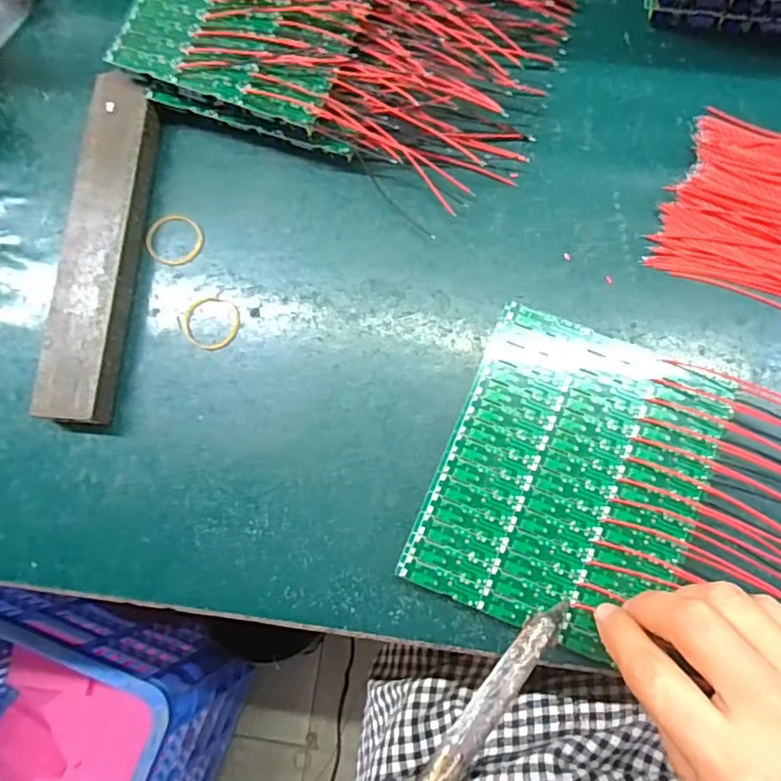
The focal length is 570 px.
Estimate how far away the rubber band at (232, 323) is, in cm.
31.5
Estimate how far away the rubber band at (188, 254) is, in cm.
32.1
